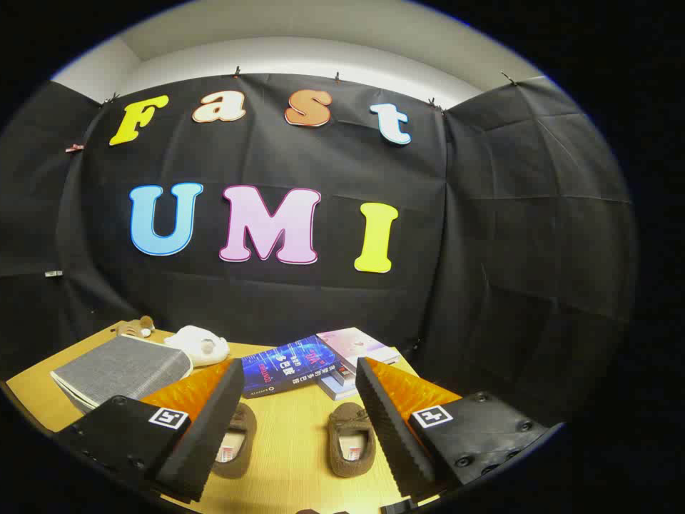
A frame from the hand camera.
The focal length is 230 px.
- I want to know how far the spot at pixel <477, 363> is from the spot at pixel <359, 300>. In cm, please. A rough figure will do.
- 61 centimeters.
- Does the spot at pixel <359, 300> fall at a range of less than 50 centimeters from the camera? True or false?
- False.
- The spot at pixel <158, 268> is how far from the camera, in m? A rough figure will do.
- 0.72 meters.
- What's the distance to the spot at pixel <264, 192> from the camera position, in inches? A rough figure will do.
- 32 inches.
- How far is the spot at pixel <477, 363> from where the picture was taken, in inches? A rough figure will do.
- 30 inches.
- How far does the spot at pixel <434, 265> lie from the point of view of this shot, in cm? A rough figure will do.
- 104 centimeters.
